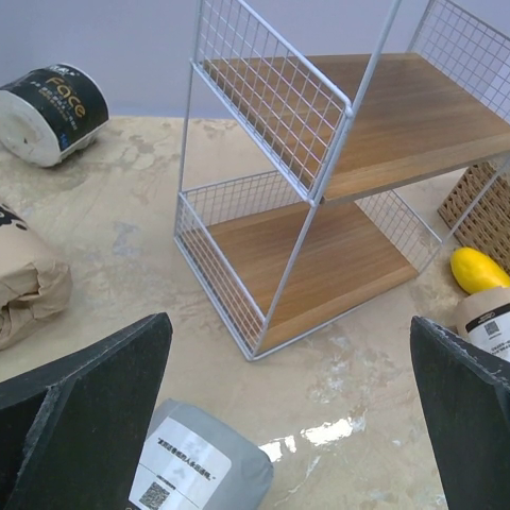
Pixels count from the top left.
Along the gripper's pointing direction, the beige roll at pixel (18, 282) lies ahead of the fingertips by 0.137m.
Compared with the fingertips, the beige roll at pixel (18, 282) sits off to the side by 0.239m left.
